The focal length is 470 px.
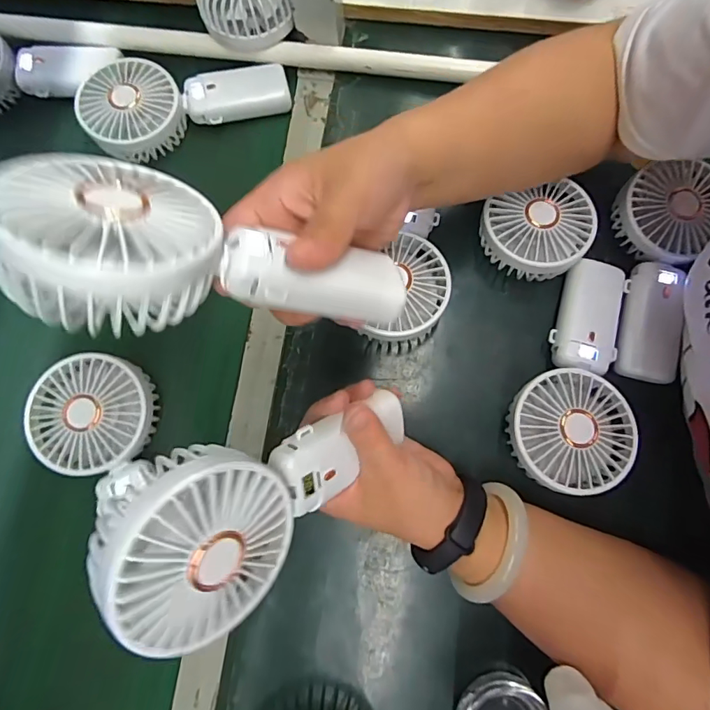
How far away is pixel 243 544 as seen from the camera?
232 millimetres

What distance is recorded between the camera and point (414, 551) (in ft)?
1.021

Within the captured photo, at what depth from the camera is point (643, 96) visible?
286 mm

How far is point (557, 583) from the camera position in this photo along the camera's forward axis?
0.293 meters

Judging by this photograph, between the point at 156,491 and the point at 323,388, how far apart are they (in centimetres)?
19.6

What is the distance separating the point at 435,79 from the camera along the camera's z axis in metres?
0.428

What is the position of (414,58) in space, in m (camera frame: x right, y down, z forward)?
(0.055, -0.275, 0.420)

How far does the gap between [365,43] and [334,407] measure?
375 millimetres

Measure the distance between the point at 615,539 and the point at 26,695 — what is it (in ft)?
1.503

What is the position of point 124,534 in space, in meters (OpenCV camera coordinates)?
(-0.093, 0.072, 0.201)

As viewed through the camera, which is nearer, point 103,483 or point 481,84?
point 481,84

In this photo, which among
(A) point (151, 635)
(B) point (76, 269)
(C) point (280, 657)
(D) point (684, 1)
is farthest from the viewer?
(C) point (280, 657)

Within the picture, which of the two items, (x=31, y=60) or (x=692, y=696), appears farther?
(x=31, y=60)

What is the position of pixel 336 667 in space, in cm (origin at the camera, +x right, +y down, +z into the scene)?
(-1.2, 22.3, 35.4)

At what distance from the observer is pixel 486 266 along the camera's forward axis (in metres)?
0.408

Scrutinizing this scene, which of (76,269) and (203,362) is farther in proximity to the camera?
(203,362)

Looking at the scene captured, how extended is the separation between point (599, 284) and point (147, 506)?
0.360 metres

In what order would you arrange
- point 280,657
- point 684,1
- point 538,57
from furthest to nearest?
point 280,657
point 538,57
point 684,1

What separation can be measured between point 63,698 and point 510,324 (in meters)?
0.465

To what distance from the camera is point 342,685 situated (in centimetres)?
35.5

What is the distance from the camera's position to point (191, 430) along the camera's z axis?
40.1cm

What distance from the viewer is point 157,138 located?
0.421 meters

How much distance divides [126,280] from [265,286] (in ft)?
0.194
